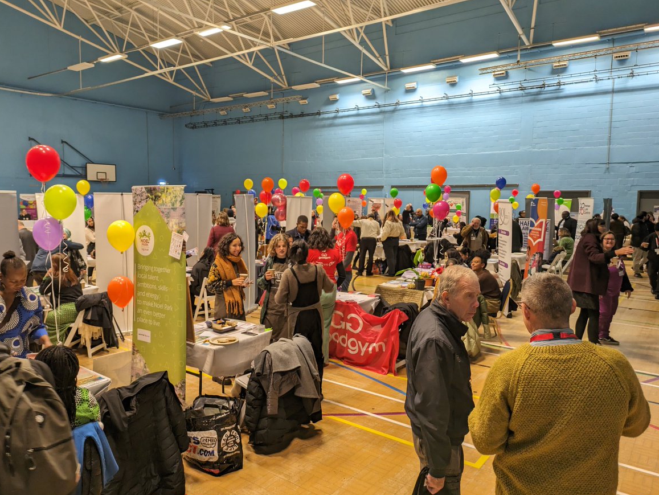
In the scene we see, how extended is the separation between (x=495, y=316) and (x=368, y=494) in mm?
4039

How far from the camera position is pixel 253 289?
301 inches

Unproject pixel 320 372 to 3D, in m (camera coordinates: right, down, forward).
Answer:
(-0.08, 1.12, 4.11)

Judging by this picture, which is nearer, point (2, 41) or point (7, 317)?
point (7, 317)

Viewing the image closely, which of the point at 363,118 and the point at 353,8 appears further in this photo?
the point at 363,118

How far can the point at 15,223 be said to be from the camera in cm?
439

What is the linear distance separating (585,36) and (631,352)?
932 cm

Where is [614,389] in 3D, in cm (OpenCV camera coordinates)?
(85, 42, 138)

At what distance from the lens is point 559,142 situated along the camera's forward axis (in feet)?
41.8

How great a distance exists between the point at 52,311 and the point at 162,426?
3147 mm

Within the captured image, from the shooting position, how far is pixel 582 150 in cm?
1242

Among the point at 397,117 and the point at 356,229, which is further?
the point at 397,117

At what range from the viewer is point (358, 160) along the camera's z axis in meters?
16.7

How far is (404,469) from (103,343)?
162 inches

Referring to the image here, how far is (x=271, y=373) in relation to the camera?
3.35m

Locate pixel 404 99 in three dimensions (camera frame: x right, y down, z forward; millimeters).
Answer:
(2525, -4962, 15442)

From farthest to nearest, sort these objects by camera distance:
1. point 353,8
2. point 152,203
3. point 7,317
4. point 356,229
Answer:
point 353,8, point 356,229, point 152,203, point 7,317

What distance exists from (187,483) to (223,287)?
198 cm

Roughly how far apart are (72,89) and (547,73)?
1717 cm

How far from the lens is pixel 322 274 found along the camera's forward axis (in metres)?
4.20

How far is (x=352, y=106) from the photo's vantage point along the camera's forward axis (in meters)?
16.8

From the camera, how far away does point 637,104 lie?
38.1ft

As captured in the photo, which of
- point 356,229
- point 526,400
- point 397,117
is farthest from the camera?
point 397,117
